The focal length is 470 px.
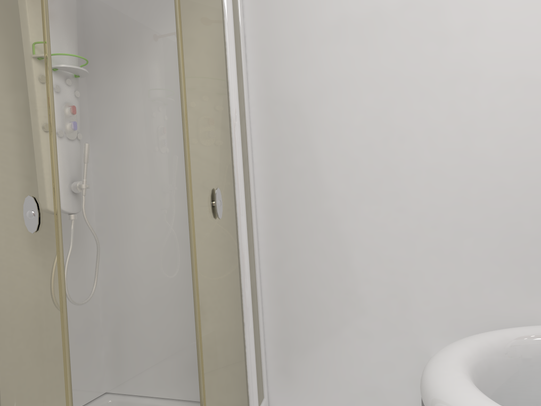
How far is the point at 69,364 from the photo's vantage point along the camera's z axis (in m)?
1.37

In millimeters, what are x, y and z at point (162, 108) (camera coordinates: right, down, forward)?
(-498, -434, 2172)

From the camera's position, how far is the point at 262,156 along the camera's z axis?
6.60 feet

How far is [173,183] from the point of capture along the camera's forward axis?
7.07 feet

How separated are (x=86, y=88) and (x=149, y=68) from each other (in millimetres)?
374

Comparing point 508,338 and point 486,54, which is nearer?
point 508,338

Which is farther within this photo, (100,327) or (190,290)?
(100,327)

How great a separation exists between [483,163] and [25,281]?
5.11ft

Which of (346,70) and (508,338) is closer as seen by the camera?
(508,338)

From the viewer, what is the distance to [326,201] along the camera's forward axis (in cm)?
191

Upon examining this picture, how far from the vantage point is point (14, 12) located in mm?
1375

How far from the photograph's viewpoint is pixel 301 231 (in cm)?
195

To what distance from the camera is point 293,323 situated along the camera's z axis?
1972mm

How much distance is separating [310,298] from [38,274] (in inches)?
40.6

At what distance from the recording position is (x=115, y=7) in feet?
7.40

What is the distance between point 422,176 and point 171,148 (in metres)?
1.10

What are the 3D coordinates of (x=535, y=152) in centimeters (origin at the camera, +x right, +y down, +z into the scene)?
(92, -18, 164)

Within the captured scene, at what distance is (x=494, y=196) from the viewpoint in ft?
5.55

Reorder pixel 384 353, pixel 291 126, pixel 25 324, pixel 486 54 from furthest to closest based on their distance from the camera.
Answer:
pixel 291 126 → pixel 384 353 → pixel 486 54 → pixel 25 324

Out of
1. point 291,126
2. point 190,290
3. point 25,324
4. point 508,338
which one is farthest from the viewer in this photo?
point 190,290

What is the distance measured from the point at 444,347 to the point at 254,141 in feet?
3.61

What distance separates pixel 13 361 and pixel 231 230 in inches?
31.0

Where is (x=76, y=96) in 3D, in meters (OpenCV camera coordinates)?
(-0.82, -0.45, 1.99)
